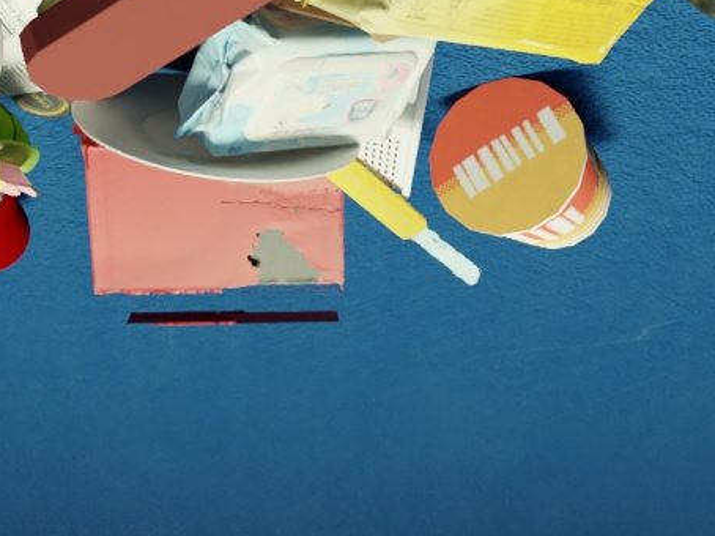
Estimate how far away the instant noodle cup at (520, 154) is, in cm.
115.8
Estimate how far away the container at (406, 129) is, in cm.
111.6
